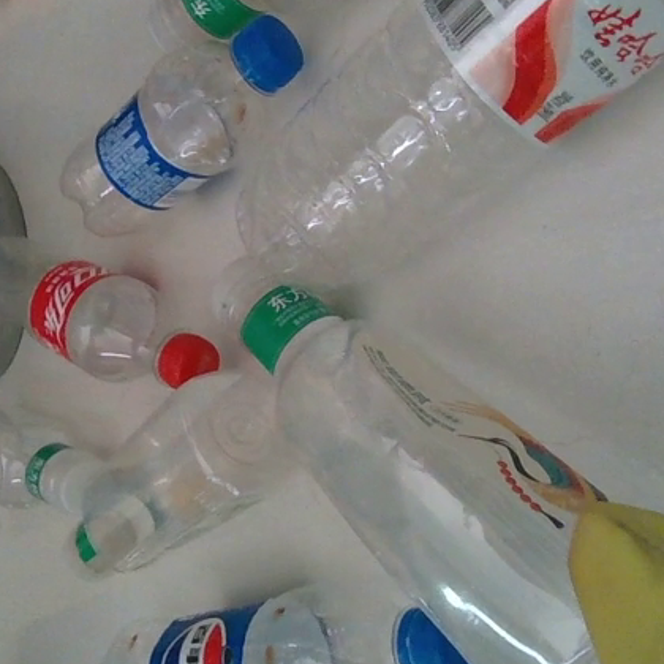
(1) Scanning the image from left to right, would you reach the blue-capped bottle seen at <179, 133> after or before the gripper?
Solution: before
(2) Swinging the camera to the right, is the blue-capped bottle seen at <179, 133> lost from view earlier or later than the middle of the current shot?
Solution: earlier
